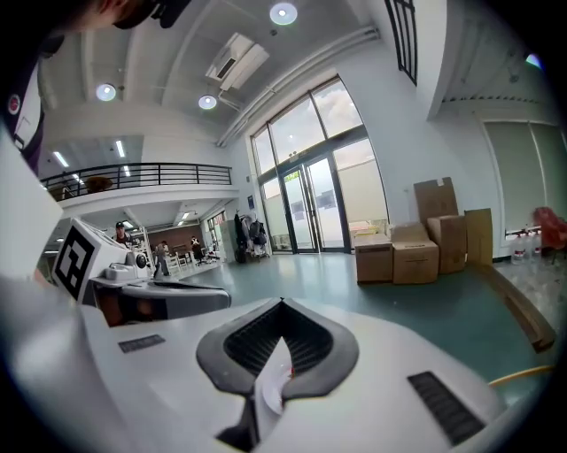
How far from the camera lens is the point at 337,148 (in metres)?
2.579

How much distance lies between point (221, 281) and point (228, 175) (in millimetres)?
3766

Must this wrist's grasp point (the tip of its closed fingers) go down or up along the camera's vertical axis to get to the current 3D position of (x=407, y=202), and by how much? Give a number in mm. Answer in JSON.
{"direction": "up", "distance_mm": 531}

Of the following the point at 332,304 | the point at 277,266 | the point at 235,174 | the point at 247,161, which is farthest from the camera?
the point at 235,174

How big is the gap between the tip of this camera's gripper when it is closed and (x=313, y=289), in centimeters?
182.1

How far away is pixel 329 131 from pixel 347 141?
1.755 ft

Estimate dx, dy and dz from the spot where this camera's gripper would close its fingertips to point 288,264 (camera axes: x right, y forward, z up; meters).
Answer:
(0.102, 2.871, -0.720)

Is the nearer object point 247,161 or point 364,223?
point 364,223

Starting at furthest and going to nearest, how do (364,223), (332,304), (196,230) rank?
(196,230) → (364,223) → (332,304)

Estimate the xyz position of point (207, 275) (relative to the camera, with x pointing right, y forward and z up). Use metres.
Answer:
(-2.028, 3.187, -1.188)

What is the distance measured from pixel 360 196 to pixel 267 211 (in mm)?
2774

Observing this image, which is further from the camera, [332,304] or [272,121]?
[272,121]

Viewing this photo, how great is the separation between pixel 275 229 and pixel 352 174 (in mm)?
2649

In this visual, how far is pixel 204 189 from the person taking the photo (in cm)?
364.8

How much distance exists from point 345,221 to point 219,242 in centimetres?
527.5

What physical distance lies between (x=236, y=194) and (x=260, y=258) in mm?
2407

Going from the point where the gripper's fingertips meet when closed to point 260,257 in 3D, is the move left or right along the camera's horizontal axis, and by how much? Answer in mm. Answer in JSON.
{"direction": "left", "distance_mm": 716}

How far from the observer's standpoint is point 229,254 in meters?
4.700

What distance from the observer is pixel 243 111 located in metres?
3.162

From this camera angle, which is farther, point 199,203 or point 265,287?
point 199,203

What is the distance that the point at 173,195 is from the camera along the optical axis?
9.872ft

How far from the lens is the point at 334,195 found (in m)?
2.867

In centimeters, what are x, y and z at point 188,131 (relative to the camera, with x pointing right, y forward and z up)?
(-322.7, 331.5, 336.2)

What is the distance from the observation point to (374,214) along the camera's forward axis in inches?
93.27

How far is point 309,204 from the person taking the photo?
326.9 cm

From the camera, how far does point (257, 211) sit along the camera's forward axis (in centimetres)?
407.2

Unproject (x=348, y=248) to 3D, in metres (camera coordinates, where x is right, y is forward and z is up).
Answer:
(1.414, 2.763, -0.379)
